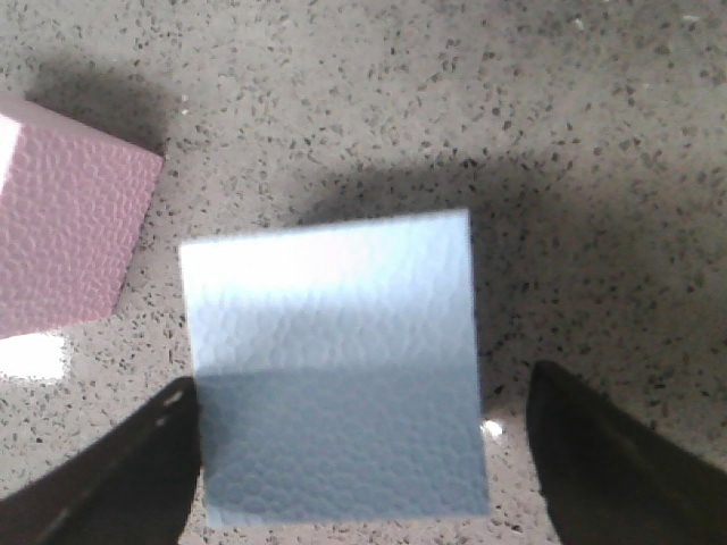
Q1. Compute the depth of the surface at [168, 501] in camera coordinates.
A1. 9.8 centimetres

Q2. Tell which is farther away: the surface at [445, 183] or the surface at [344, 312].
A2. the surface at [445, 183]

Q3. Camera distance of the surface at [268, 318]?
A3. 11.2 centimetres

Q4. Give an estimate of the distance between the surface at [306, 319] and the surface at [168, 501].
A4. 4.0 centimetres

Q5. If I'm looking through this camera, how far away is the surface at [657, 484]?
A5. 7.2 centimetres

